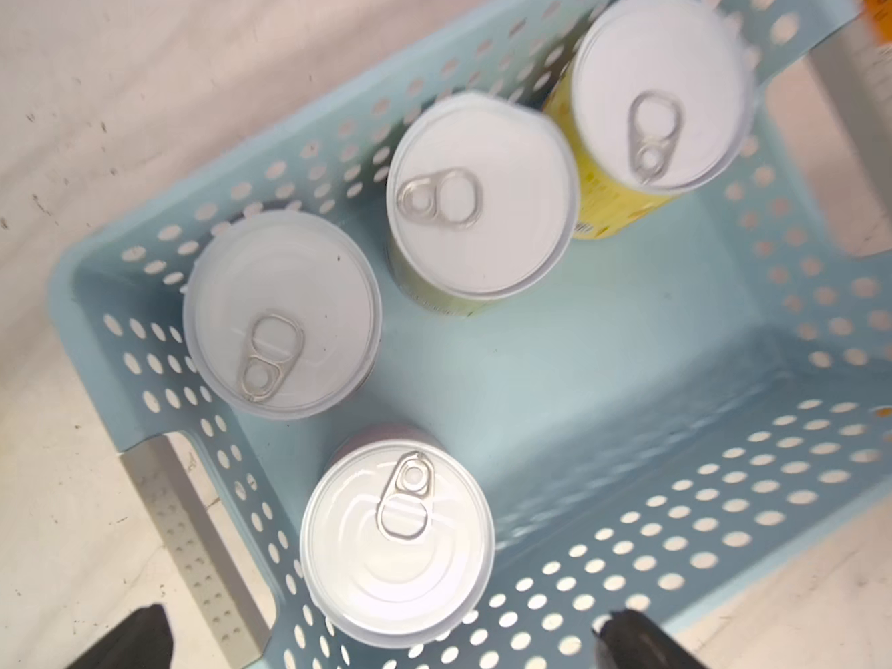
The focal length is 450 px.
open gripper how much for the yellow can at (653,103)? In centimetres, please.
7.8 centimetres

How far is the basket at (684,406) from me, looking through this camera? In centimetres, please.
24.1 centimetres

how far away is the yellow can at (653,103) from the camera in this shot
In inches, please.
7.1 inches

